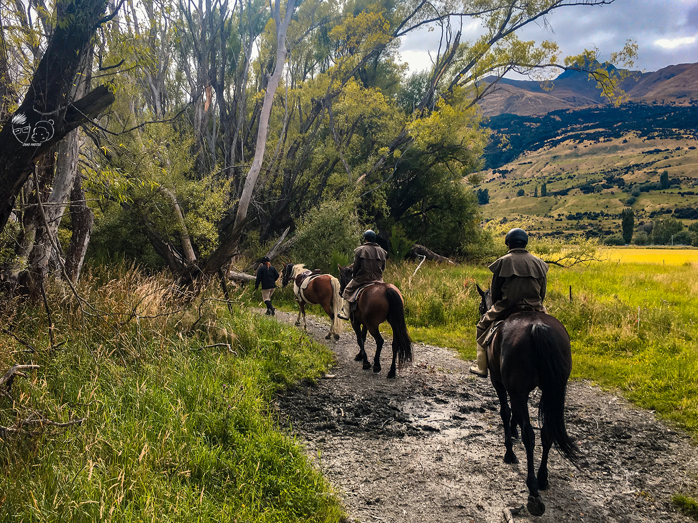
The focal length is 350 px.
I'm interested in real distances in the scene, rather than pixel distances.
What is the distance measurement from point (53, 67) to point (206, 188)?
427 inches

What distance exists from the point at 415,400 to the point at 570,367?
8.57ft

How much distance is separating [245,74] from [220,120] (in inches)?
141

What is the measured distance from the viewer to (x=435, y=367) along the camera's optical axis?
691 centimetres

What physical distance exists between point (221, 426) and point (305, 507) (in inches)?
52.0

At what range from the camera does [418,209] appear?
23.7 m

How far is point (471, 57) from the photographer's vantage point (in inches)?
762

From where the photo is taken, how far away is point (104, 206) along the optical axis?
1245 centimetres

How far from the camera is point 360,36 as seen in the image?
18438 millimetres

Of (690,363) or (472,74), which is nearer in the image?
(690,363)

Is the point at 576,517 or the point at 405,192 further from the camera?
the point at 405,192

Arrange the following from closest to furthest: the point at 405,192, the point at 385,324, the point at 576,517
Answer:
1. the point at 576,517
2. the point at 385,324
3. the point at 405,192

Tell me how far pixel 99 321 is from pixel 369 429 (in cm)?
451

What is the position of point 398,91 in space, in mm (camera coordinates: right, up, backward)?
(3449, 11822, -24625)

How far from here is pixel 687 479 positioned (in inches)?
143

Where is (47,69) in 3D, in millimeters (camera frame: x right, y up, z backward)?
(-2858, 1818, -3355)

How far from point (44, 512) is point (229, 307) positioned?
18.3ft

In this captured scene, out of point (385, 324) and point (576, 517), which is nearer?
point (576, 517)

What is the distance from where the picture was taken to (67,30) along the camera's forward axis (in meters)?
3.42

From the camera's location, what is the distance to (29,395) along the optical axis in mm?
3650

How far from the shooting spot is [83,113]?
11.8 ft

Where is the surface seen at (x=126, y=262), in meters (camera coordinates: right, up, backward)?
(-7.93, -0.03, -12.60)

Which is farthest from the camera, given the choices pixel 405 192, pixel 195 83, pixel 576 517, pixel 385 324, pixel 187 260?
pixel 405 192
